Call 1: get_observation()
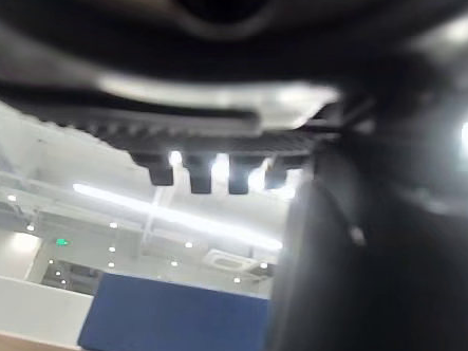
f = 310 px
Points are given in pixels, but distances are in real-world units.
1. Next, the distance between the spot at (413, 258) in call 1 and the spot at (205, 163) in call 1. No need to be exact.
approx. 65 mm
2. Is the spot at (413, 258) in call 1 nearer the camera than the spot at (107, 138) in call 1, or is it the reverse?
the spot at (413, 258) in call 1
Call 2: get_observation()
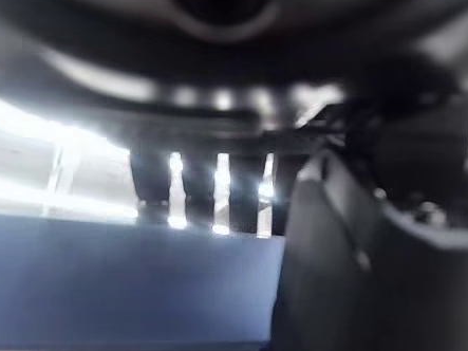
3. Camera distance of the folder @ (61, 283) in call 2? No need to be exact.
approx. 72 mm
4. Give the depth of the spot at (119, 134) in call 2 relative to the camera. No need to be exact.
approx. 63 mm
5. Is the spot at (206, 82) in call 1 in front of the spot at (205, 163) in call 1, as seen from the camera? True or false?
true
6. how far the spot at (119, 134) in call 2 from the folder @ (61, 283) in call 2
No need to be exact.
approx. 40 mm
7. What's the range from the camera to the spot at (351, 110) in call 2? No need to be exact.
approx. 55 mm
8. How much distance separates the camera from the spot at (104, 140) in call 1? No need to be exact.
approx. 67 mm
